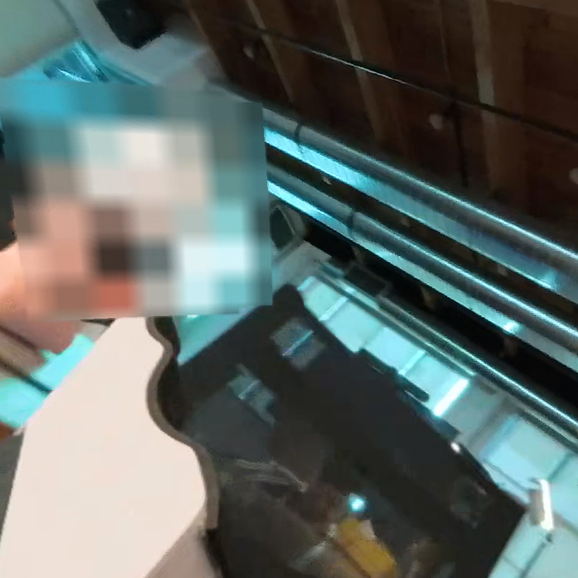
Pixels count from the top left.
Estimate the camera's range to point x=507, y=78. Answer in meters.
Approx. 3.070 m

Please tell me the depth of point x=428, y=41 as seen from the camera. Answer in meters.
Approx. 3.648 m

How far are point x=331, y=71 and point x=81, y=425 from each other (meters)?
Approx. 5.118 m

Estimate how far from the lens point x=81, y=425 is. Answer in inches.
Approx. 3.7 in

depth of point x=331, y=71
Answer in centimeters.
Approx. 479.5 cm

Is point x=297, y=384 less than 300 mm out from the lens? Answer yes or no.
No

